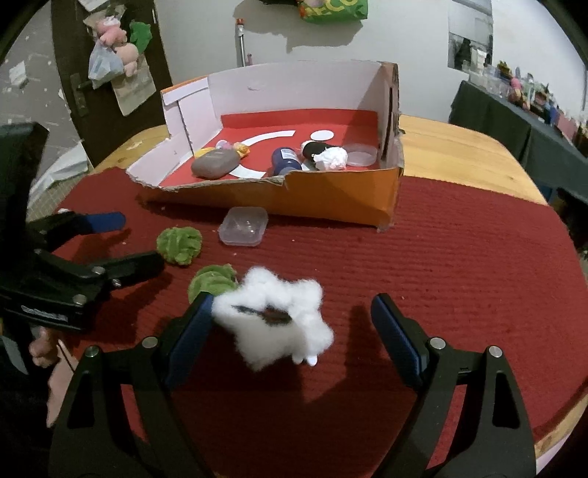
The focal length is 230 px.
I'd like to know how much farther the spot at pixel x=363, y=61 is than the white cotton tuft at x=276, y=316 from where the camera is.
by 0.105 m
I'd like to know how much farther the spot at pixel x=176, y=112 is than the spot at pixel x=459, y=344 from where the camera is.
by 0.156 m
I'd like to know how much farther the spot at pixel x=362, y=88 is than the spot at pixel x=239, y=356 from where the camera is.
by 0.140 m
